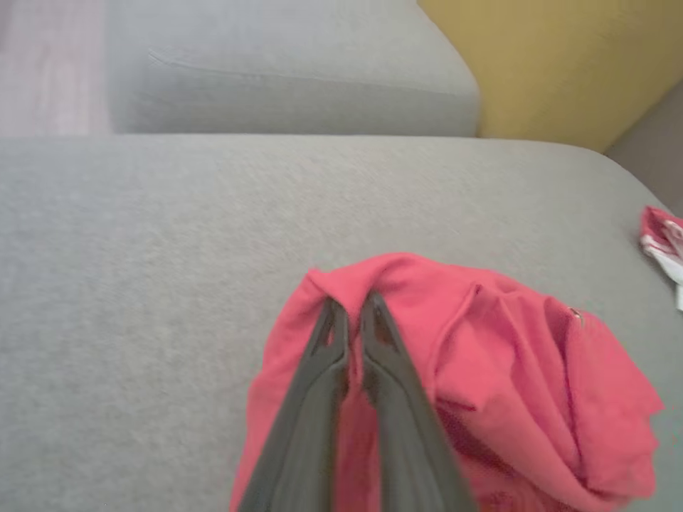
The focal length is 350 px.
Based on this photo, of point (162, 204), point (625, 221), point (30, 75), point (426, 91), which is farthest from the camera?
point (30, 75)

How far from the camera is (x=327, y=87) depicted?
1.598 feet

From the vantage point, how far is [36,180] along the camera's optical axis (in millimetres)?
221

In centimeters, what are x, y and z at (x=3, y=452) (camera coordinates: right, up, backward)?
(-13.7, -8.0, -13.4)

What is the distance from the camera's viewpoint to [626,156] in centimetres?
72.1

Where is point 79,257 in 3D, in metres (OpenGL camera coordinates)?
(-0.145, -0.001, -0.193)

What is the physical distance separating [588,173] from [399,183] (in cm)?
32.6

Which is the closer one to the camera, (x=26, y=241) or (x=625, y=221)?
(x=26, y=241)

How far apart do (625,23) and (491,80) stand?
0.21 m

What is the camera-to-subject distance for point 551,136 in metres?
0.64

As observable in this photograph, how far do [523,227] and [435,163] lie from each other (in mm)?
107

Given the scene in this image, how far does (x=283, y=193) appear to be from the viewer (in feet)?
0.87

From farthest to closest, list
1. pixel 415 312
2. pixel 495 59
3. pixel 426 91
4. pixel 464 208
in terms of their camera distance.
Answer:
pixel 495 59
pixel 426 91
pixel 464 208
pixel 415 312

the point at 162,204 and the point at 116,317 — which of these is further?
the point at 162,204

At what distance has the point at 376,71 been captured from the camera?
1.712 feet

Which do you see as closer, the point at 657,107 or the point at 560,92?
the point at 560,92

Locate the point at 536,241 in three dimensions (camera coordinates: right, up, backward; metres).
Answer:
(0.181, 0.014, -0.314)

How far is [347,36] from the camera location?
1.753ft

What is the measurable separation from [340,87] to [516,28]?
35.1 centimetres

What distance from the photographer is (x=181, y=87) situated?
417 mm

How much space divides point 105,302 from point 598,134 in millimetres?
860

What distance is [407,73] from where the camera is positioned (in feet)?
1.80

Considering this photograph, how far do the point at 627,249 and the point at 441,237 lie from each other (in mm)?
246
